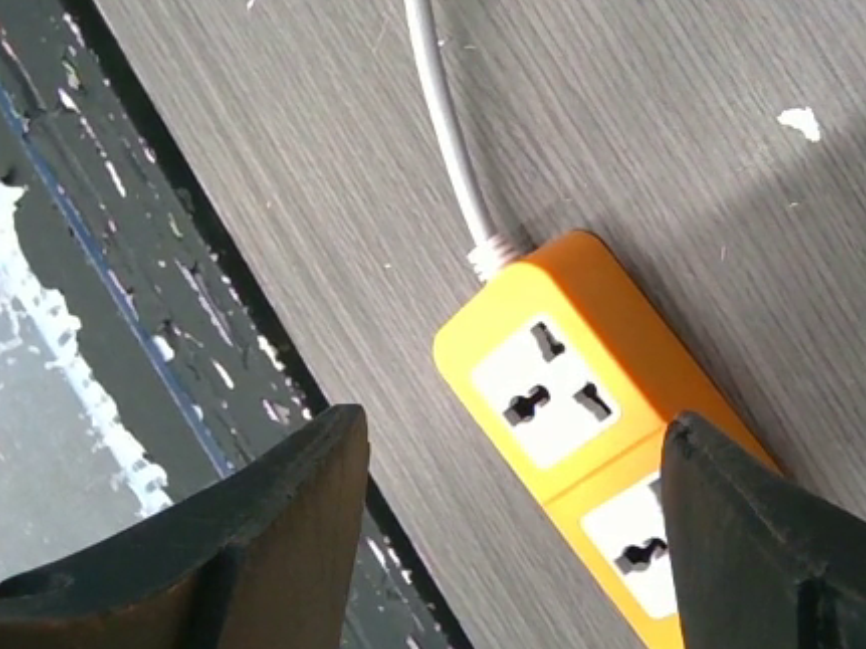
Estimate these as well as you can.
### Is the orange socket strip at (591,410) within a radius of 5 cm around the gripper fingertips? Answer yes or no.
no

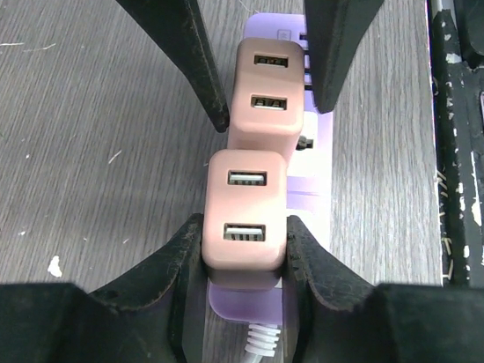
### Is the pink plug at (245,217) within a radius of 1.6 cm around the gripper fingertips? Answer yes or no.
no

